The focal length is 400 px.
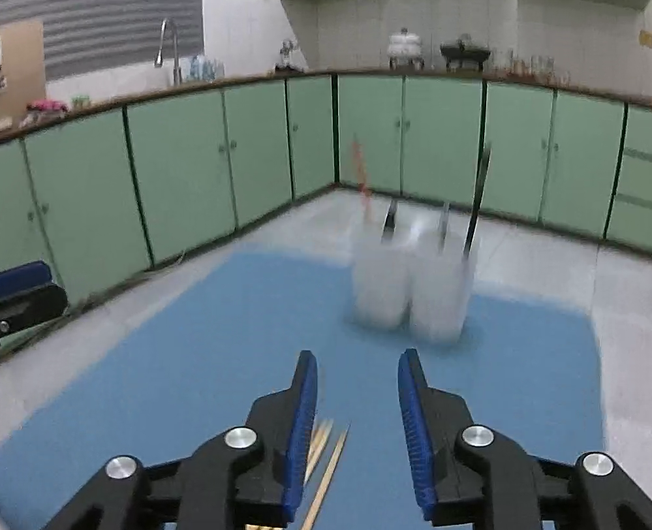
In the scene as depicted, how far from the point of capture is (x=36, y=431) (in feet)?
1.110

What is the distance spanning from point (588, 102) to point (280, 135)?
1.587 metres

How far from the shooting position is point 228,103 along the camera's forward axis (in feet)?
5.673

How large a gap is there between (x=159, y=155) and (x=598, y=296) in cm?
190.1

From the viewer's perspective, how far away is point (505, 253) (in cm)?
171.6

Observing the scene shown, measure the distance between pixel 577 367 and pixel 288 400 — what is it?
43.5cm

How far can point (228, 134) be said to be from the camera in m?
1.791

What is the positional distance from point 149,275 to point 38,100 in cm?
92.3

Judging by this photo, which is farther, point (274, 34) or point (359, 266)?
point (274, 34)

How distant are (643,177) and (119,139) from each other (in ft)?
7.633

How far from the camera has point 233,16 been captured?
7.094ft

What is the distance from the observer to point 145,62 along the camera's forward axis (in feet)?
5.989

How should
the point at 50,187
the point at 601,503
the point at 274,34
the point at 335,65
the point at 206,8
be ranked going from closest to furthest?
the point at 601,503 < the point at 50,187 < the point at 206,8 < the point at 274,34 < the point at 335,65

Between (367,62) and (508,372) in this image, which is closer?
(508,372)

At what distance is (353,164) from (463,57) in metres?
0.957

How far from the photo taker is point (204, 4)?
1971mm

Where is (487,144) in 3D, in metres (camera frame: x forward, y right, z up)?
(1.904, 0.832, 0.628)

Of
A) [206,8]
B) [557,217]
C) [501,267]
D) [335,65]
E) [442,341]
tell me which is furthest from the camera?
[335,65]

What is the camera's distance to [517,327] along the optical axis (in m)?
0.472

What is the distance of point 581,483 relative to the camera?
0.058m

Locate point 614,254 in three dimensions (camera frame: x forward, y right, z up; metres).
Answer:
(1.645, 1.449, 0.049)

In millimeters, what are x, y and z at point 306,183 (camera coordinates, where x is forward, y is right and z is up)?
(2368, -120, 484)
